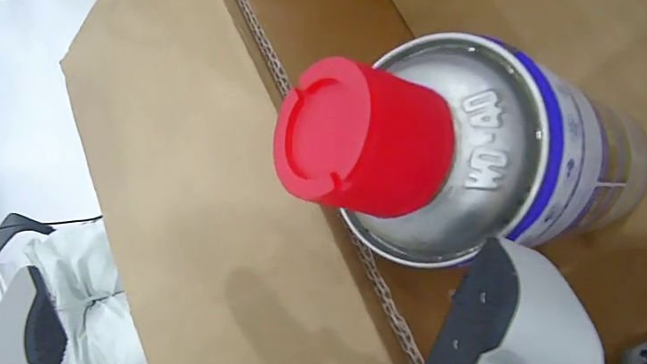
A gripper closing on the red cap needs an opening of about 4 centimetres.
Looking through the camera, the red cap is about 9 centimetres away.
